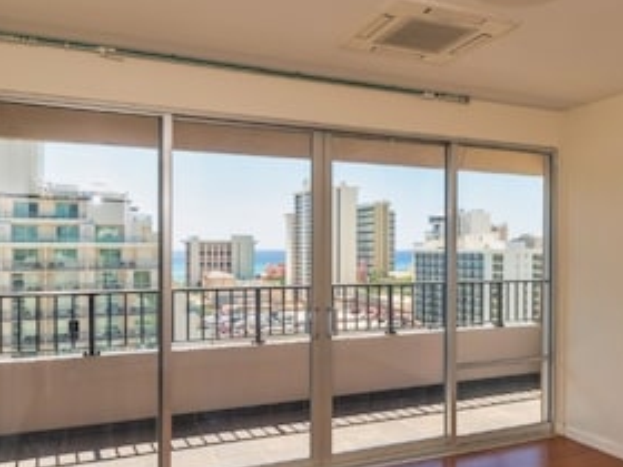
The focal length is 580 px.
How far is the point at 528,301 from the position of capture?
4423 mm

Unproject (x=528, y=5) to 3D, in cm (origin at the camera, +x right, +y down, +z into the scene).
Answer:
(95, -99, 245)

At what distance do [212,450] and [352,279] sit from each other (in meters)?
1.37

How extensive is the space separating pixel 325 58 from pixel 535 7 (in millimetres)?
1257

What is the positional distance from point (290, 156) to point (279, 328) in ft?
3.61

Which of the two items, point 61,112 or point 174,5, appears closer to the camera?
point 174,5

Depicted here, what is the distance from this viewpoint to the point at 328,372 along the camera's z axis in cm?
379

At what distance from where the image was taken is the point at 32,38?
3.16 metres

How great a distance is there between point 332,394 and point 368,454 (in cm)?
48

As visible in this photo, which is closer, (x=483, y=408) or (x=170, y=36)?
(x=170, y=36)

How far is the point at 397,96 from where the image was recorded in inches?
152

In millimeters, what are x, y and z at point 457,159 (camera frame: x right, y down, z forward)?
(1066, -536, 4096)

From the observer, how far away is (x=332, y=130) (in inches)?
148

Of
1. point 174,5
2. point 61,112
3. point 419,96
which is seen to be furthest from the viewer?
point 419,96

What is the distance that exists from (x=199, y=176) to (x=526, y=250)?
2507 millimetres

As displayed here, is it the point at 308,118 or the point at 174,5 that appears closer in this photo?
the point at 174,5

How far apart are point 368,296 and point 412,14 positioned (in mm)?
1931

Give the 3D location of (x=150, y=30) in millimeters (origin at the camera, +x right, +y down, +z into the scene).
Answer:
(-773, -1006, 3024)

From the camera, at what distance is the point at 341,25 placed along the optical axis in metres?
2.82

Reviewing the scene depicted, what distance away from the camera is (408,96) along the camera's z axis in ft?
12.7

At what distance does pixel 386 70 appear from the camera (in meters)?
3.52

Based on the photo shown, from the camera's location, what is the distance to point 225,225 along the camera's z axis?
360 centimetres

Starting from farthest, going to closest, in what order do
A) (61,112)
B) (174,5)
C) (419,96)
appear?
(419,96), (61,112), (174,5)
